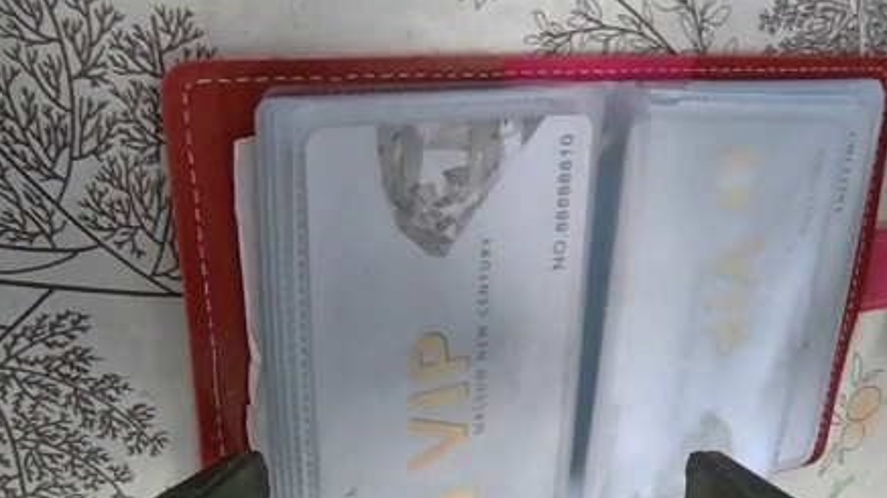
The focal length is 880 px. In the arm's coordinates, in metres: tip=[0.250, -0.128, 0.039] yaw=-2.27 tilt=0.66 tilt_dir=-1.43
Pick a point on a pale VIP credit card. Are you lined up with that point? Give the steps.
Pale VIP credit card: at (448, 202)
Going straight down, the gripper lands at: (445, 424)
Gap right in the image ≈ 0.001 m
Gap up in the image ≈ 0.041 m
Image right, in the arm's axes = (cos(yaw), sin(yaw)) = (cos(-2.27), sin(-2.27)) = (-0.644, -0.765)
Image up, in the arm's axes = (-sin(yaw), cos(yaw)) = (0.765, -0.644)
Move = gap right × image right + gap up × image up = 0.001 × (-0.644, -0.765) + 0.041 × (0.765, -0.644) = (0.031, -0.027) m
Target = tip + move = (0.250, -0.128) + (0.031, -0.027) = (0.281, -0.155) m
Length of the move = √(0.031² + (-0.027)²) = 0.041 m
Lined up (within 0.02 m)? 0.041 ≥ 0.02, so no
